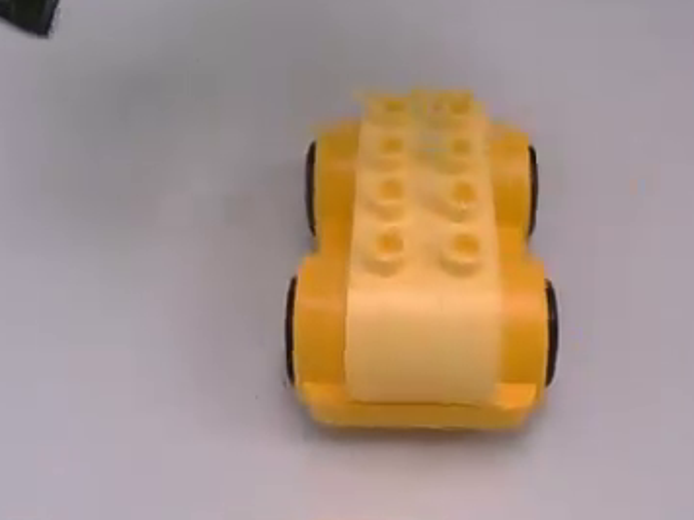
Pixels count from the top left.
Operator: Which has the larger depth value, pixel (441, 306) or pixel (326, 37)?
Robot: pixel (326, 37)
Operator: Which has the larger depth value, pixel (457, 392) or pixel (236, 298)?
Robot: pixel (236, 298)
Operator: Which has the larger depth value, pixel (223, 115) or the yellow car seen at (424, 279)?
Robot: pixel (223, 115)
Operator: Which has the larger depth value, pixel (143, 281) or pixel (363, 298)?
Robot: pixel (143, 281)
